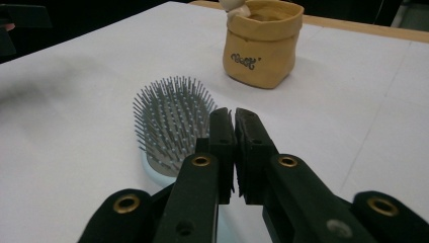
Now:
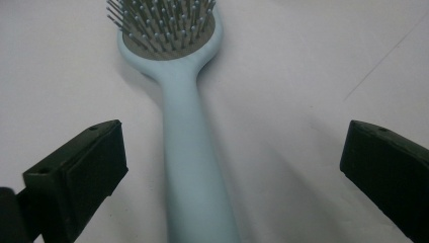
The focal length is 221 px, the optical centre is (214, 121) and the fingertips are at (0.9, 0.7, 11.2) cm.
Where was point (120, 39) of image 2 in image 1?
[145, 160]
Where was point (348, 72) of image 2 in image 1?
[336, 164]
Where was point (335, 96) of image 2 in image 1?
[332, 187]
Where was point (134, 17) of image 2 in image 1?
[161, 147]
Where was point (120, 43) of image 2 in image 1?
[144, 162]
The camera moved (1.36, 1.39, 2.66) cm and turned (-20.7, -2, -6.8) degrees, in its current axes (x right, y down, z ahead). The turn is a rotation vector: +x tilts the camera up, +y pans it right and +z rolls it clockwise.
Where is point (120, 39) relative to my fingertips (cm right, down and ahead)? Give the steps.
In image 1: (145, 160)
Lens distortion: small
With the camera's turn undone = (145, 160) rotated by (20.7, 2, 6.8) degrees = (154, 71)
Parallax in x = 154 − 120 = 34 px
Pixels from centre = 154 − 214 = -60 px
Depth = (focal length × move right − pixels from centre × move ahead) ÷ parallax = (221 × 1.36 − (-60) × 2.66) ÷ 34 = (300.56 − (-159.6)) ÷ 34 = 460.16 ÷ 34 = 13.5 cm
Right of the camera = (x − centre x) × depth ÷ focal length = (120 − 214) × 13.5 ÷ 221 = -5.7 cm
Down from the camera = (y − centre y) × depth ÷ focal length = (39 − 121) × 13.5 ÷ 221 = -5.0 cm
Offset = (right, down, depth) − fingertips = (-5.7, -5.0, 13.5) − (0.9, 0.7, 11.2) = (-6.6, -5.7, 2.3) cm
Would closing now pinch that exact spot? no
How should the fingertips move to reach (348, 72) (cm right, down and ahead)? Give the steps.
In image 1: (336, 164)
Lens distortion: small, but there's too little parallax to triangulate reliably
Estimated depth ≈ 14.3 cm
Right of the camera = (x − centre x) × depth ÷ focal length = (348 − 214) × 14.3 ÷ 221 = 8.7 cm
Down from the camera = (y − centre y) × depth ÷ focal length = (72 − 121) × 14.3 ÷ 221 = -3.2 cm
Offset = (right, down, depth) − fingertips = (8.7, -3.2, 14.3) − (0.9, 0.7, 11.2) = (7.8, -3.9, 3.1) cm
Would closing now pinch that exact spot? no
